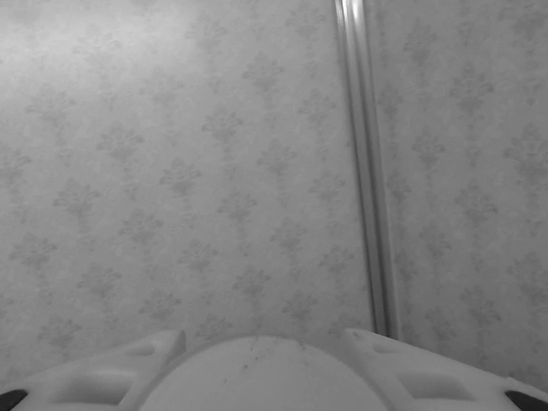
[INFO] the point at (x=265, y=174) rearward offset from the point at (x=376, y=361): 51 centimeters
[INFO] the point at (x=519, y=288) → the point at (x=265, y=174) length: 34 centimeters
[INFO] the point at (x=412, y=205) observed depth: 54 centimeters
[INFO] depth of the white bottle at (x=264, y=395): 6 centimeters
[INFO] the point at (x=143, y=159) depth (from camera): 53 centimeters
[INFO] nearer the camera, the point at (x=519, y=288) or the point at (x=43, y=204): the point at (x=519, y=288)
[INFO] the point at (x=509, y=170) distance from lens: 37 centimeters
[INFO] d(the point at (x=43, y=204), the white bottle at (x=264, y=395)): 54 centimeters
